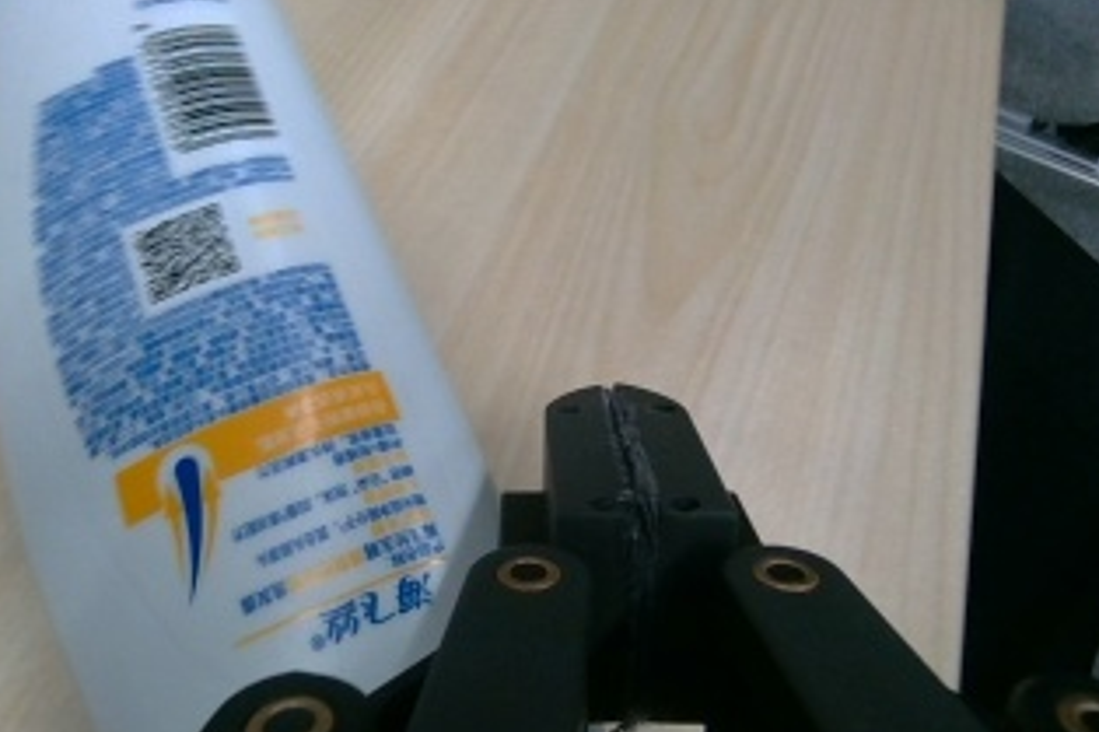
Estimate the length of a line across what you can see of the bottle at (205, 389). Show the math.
Actual size: about 6.7 cm
Endpoints: (7, 469), (409, 308)
Size in pixels = sqrt((409 - 7)^2 + (469 - 308)^2) = 433 px
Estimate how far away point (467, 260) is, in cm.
15.4
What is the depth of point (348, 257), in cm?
12.2
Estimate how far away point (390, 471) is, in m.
0.108
